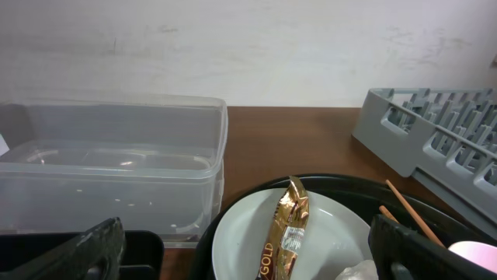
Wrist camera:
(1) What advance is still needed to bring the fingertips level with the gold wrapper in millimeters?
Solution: 139
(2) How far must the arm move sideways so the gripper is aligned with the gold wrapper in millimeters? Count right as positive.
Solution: 45
